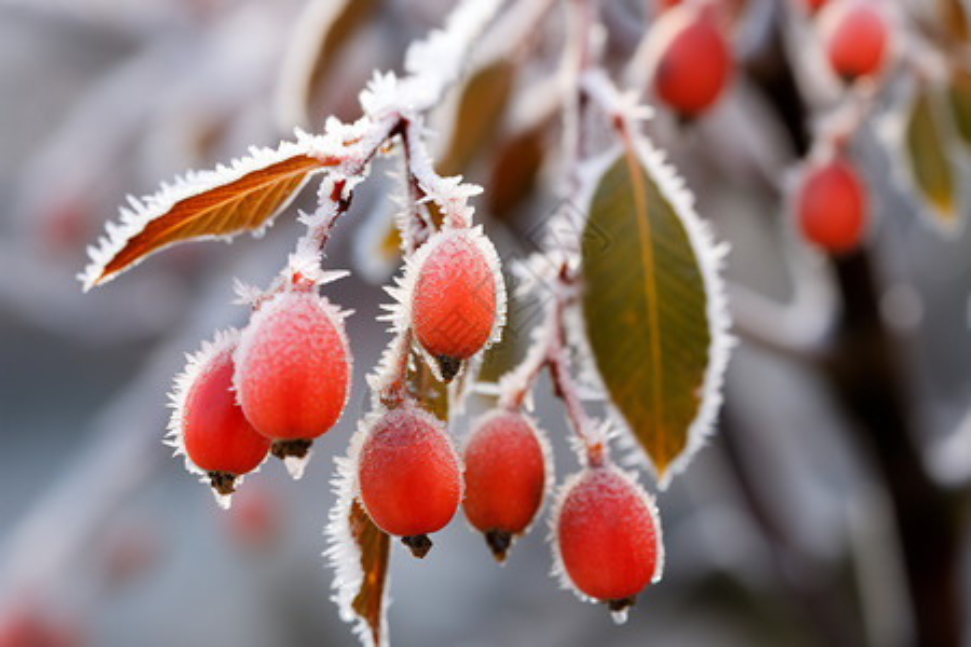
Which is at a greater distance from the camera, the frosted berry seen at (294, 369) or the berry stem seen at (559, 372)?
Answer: the berry stem
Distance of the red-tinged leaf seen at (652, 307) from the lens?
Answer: around 21.8 centimetres
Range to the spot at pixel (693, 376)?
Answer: around 21.7 centimetres
